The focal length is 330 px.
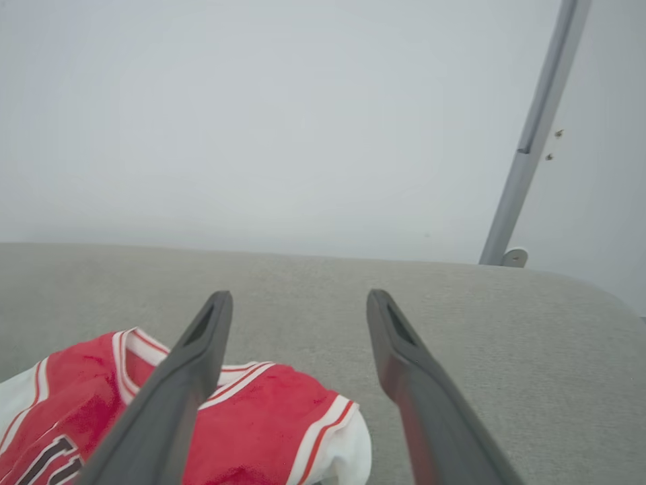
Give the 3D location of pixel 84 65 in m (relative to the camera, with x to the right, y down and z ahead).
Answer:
(-0.364, -0.272, 0.467)

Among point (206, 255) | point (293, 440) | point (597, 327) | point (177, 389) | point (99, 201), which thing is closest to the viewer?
point (177, 389)

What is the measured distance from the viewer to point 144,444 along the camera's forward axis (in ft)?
0.198

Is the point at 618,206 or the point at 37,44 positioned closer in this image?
the point at 37,44

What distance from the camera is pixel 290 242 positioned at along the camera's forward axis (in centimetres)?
62.7

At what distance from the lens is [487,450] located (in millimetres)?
59

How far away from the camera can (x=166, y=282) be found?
41.0 cm

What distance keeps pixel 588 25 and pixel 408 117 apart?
262 millimetres

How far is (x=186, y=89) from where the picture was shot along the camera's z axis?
48.5 centimetres

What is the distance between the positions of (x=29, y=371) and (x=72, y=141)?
16.99 inches

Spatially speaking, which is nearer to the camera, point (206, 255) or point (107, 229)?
point (206, 255)

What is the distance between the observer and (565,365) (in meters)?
0.332

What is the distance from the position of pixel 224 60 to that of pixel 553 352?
21.04 inches

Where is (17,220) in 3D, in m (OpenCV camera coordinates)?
(-0.645, -0.046, 0.634)

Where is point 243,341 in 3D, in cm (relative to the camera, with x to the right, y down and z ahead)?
(-8.1, 10.1, 33.4)

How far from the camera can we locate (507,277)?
0.453 m

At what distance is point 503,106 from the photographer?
489mm

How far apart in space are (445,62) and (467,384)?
0.402 m

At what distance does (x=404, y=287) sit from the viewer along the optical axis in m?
0.419

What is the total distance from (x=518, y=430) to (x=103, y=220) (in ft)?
2.342

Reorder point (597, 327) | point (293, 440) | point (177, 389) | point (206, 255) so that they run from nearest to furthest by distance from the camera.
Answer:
point (177, 389) → point (293, 440) → point (597, 327) → point (206, 255)

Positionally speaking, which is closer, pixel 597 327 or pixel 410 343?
pixel 410 343

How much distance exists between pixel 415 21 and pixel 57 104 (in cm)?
56.3
